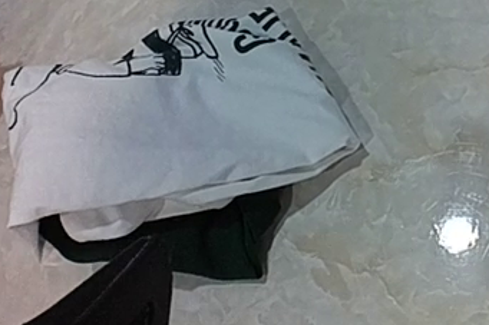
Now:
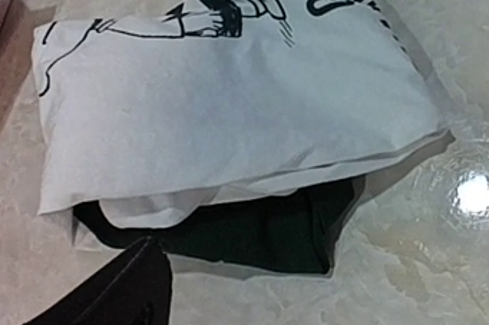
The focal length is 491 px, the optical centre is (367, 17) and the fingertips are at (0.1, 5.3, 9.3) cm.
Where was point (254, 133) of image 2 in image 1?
[188, 153]
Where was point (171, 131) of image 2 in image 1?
[117, 152]
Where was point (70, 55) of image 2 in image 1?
[35, 93]
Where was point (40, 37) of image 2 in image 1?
[9, 80]
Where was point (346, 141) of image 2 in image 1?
[266, 156]
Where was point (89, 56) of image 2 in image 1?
[51, 93]
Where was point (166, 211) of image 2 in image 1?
[117, 223]
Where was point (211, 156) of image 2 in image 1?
[151, 172]
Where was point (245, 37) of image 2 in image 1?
[184, 75]
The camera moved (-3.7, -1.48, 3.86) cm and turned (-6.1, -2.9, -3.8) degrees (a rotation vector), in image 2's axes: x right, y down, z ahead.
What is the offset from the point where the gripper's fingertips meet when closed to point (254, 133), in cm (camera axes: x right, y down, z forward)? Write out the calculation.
Same point in image 1: (188, 153)
Lens distortion: too large to triangulate
Estimated depth ≈ 23.2 cm
Right of the camera ≈ -5.6 cm
Down from the camera ≈ 5.7 cm
From the fingertips = (right, down, depth) - fingertips = (-5.6, 5.7, 23.2) - (0.1, 5.3, 9.3) = (-5.7, 0.4, 13.9) cm
Between the fingers? no
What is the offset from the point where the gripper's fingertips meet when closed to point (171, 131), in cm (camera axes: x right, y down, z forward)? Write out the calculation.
Same point in image 1: (117, 152)
Lens distortion: too large to triangulate
Estimated depth ≈ 22.1 cm
Right of the camera ≈ -9.5 cm
Down from the camera ≈ 5.5 cm
From the fingertips = (right, down, depth) - fingertips = (-9.5, 5.5, 22.1) - (0.1, 5.3, 9.3) = (-9.6, 0.2, 12.8) cm
Between the fingers? no
